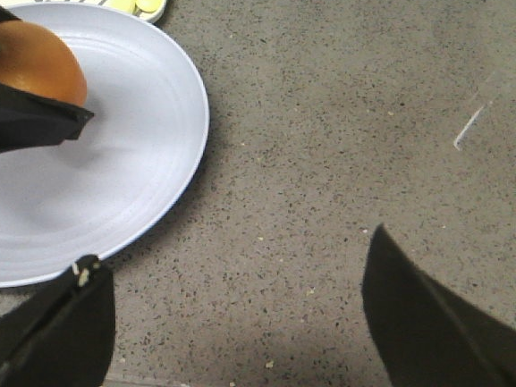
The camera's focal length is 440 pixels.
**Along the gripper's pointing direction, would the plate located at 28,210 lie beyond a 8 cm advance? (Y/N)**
Y

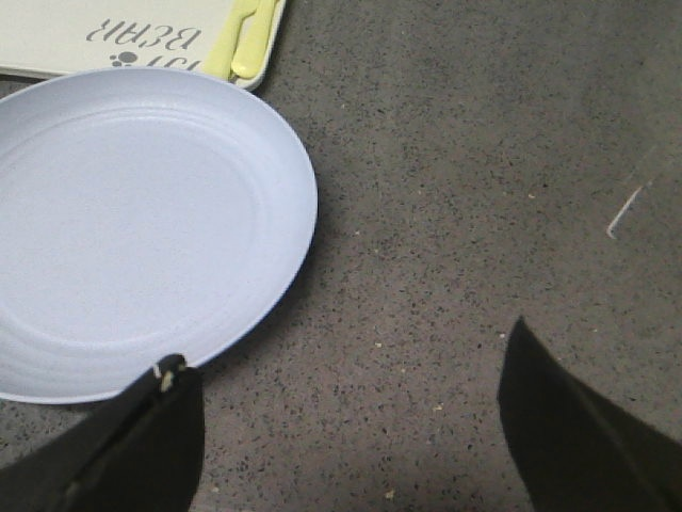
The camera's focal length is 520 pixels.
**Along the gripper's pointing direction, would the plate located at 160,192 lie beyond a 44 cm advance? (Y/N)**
N

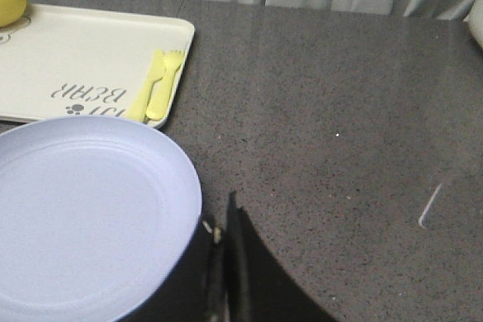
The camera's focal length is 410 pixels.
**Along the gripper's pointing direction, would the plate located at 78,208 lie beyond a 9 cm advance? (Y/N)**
Y

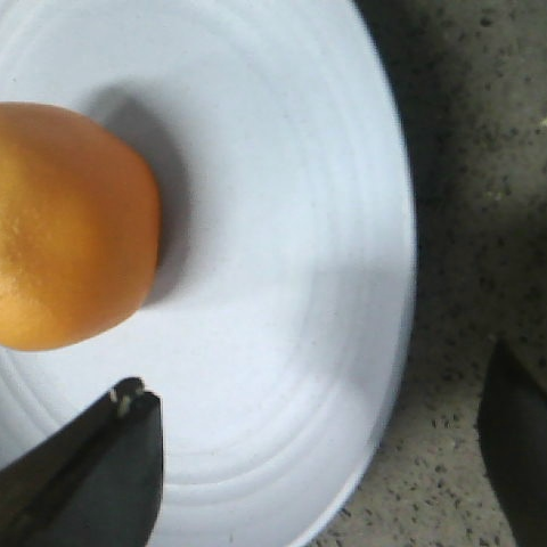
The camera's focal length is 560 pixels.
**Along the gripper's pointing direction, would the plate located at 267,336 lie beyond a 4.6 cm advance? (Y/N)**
Y

